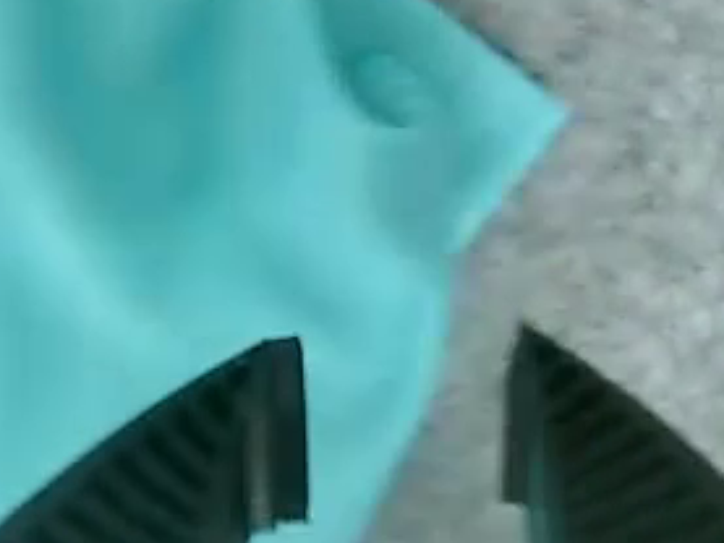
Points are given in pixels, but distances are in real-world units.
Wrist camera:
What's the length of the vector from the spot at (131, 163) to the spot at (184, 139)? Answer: about 0.7 centimetres
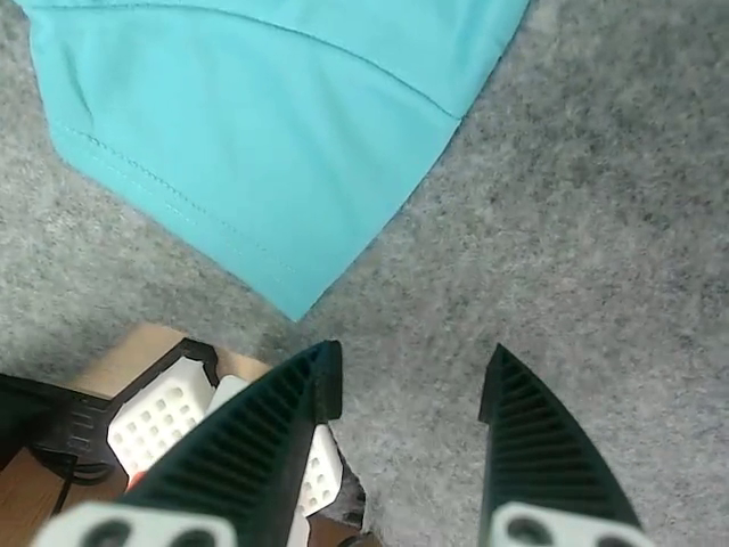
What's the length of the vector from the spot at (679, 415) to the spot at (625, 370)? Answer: about 3.6 centimetres
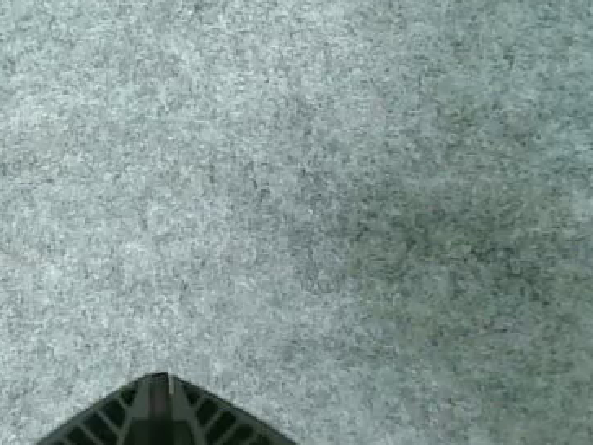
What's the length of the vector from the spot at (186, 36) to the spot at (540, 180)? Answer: about 12.8 centimetres
